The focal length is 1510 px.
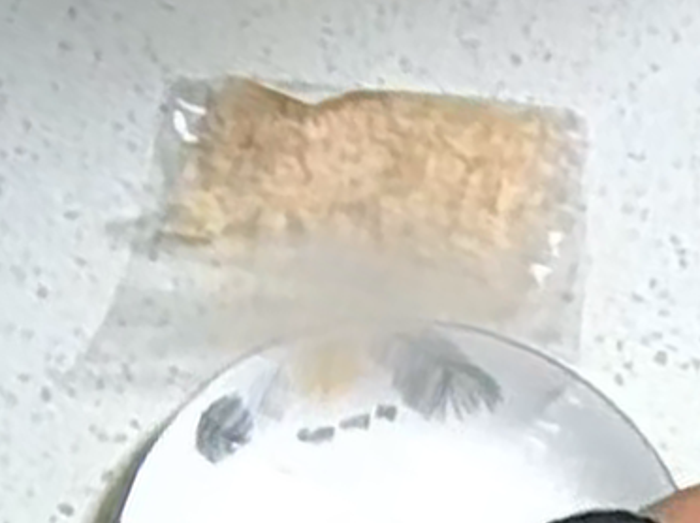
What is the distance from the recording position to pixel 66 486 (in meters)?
0.515

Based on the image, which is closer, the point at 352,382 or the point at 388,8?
the point at 352,382

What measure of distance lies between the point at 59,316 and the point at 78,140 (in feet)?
0.279

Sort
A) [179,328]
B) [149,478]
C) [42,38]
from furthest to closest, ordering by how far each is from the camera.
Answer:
[42,38], [179,328], [149,478]

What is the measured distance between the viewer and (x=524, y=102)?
611 mm

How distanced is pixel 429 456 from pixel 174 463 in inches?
3.42

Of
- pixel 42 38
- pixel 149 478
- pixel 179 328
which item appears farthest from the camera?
pixel 42 38

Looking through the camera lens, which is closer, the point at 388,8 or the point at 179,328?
the point at 179,328

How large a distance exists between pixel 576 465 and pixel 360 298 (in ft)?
0.323

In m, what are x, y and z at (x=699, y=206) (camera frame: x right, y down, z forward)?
(0.131, -0.021, 0.584)

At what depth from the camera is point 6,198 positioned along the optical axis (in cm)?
58.7

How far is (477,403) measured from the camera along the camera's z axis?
0.518 m

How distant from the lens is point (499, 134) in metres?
0.581

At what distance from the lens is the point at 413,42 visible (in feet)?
2.066

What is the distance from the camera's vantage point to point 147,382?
1.762 ft

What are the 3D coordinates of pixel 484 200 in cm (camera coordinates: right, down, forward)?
(5.0, -2.3, 57.0)

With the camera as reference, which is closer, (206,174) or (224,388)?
(224,388)

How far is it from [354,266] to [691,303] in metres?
0.121

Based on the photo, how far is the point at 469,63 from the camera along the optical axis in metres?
0.626

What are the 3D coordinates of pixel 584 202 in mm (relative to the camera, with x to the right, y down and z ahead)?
(89, -23, 586)

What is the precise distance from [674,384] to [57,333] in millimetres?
219

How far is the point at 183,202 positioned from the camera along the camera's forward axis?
0.562 metres

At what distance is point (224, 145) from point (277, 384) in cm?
11.5
